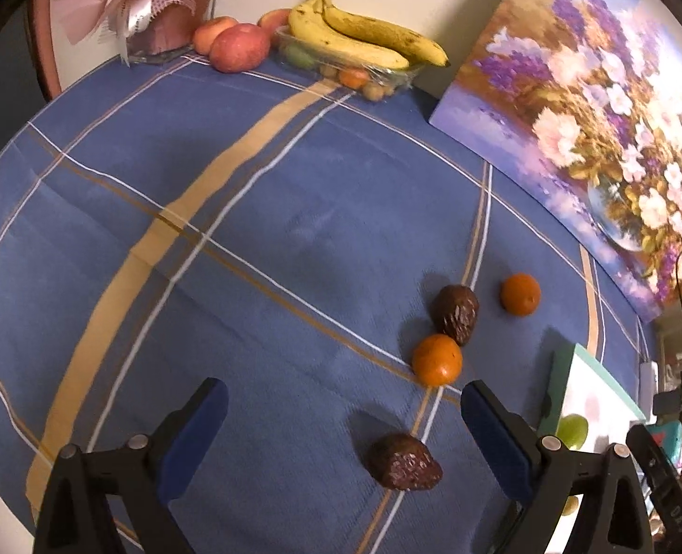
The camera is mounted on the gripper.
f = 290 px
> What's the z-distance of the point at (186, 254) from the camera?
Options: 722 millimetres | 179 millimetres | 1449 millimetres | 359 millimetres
179 millimetres
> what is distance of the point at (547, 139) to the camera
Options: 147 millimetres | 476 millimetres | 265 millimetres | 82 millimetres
265 millimetres
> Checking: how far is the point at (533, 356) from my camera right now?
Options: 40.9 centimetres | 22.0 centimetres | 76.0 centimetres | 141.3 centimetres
22.0 centimetres
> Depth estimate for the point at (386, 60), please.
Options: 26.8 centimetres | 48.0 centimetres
26.8 centimetres
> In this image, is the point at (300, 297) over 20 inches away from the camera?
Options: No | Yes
No
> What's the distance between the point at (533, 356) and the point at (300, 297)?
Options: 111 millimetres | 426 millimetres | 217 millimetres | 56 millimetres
217 millimetres
